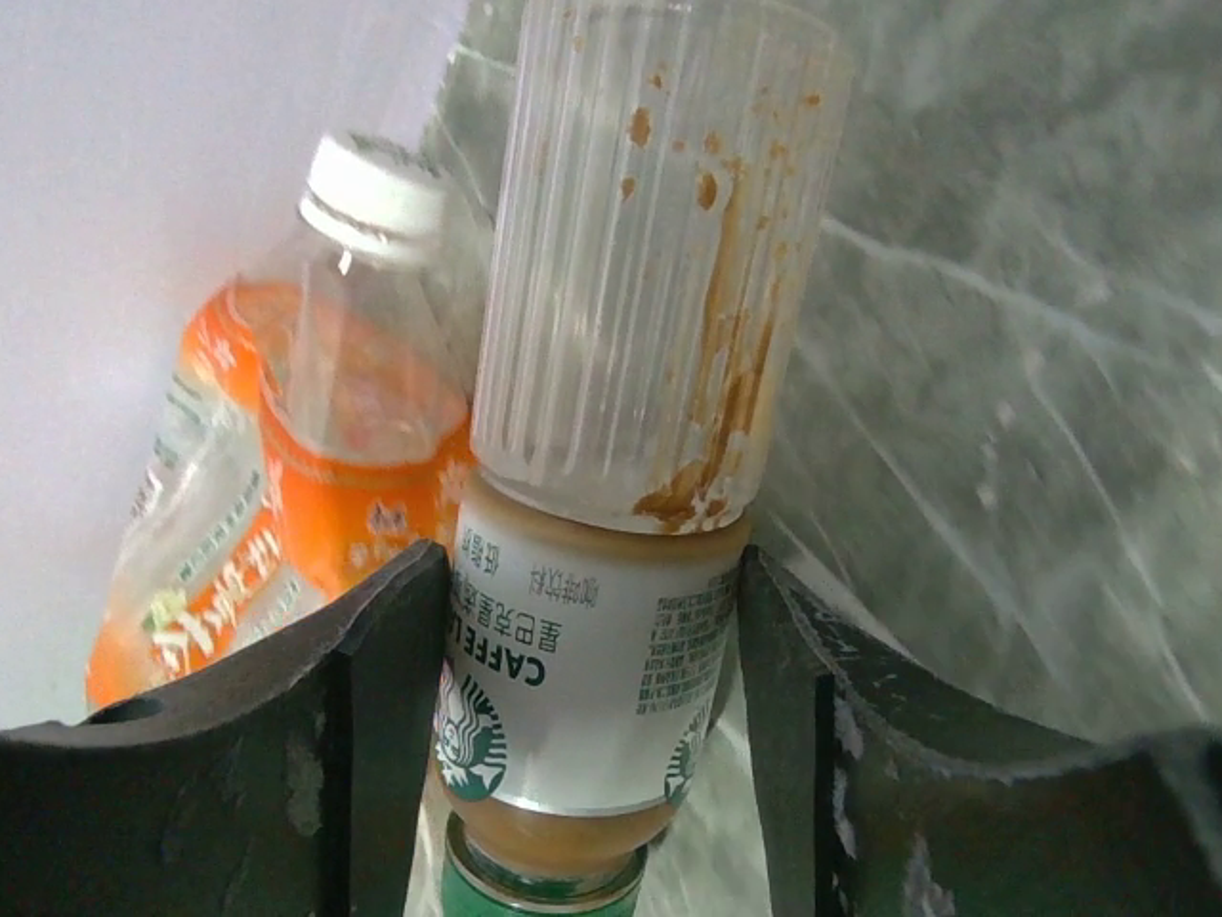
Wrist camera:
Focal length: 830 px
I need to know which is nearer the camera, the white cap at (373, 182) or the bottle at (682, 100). the bottle
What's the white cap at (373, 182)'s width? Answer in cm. approximately 2.9 centimetres
